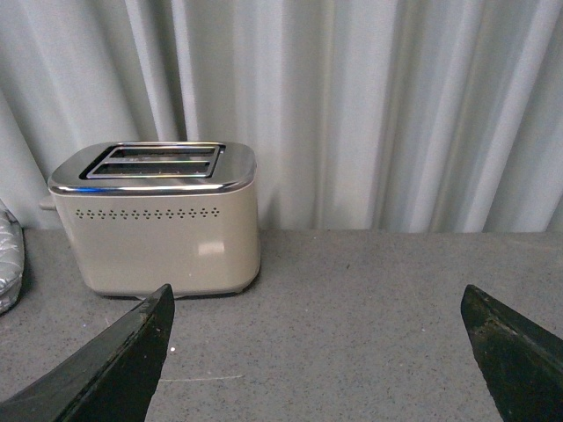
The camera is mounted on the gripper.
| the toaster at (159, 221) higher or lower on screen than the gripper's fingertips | Higher |
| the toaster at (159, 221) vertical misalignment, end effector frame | Down 14.6cm |
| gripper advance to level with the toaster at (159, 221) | 28.2cm |
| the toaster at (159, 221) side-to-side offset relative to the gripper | Left 15.5cm |
